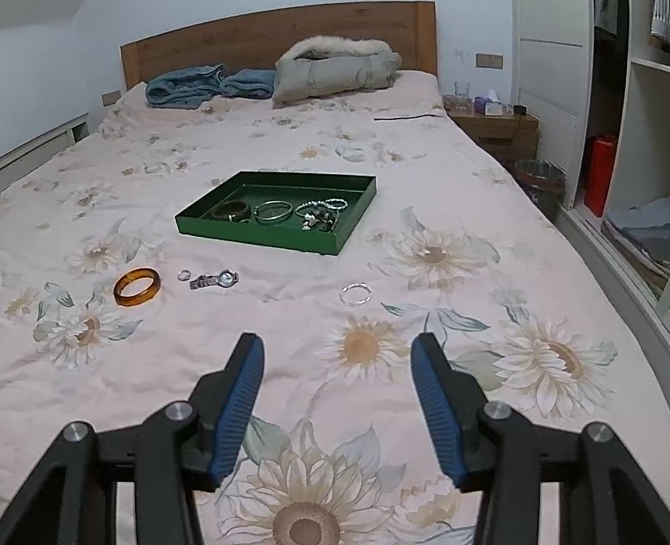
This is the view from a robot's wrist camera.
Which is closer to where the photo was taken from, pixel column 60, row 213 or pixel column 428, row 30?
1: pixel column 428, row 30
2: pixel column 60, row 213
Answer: 2: pixel column 60, row 213
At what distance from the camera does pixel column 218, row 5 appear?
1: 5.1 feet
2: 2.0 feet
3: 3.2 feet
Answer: 1: 5.1 feet
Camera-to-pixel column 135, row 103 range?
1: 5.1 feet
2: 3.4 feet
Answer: 1: 5.1 feet
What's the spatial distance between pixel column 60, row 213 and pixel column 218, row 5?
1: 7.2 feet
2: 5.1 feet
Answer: 2: 5.1 feet
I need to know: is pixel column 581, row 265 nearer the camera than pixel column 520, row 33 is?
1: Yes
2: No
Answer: 1: Yes
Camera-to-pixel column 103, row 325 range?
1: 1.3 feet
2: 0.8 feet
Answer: 1: 1.3 feet
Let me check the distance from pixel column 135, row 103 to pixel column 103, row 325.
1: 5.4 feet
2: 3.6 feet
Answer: 1: 5.4 feet
